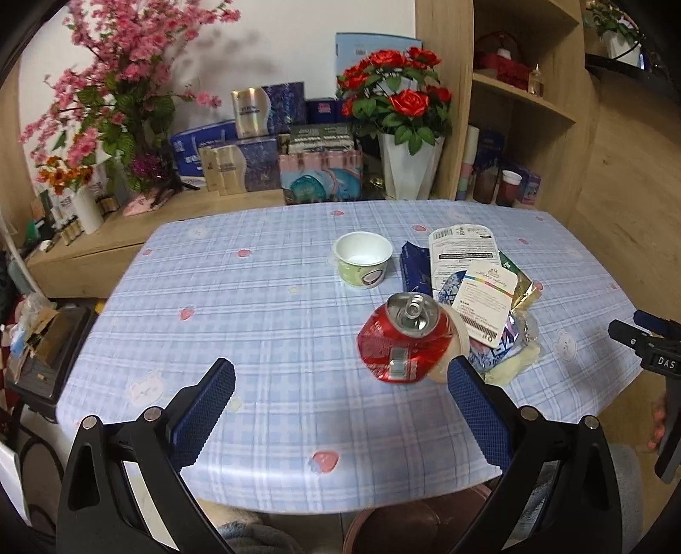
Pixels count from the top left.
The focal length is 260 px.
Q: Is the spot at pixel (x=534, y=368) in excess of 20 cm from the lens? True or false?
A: true
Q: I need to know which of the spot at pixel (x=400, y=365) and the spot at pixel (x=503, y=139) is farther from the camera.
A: Farther: the spot at pixel (x=503, y=139)
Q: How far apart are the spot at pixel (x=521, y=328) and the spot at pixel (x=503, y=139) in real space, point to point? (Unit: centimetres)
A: Somewhere around 84.9 cm.
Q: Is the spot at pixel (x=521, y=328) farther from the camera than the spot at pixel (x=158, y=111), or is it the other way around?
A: The spot at pixel (x=158, y=111) is further.
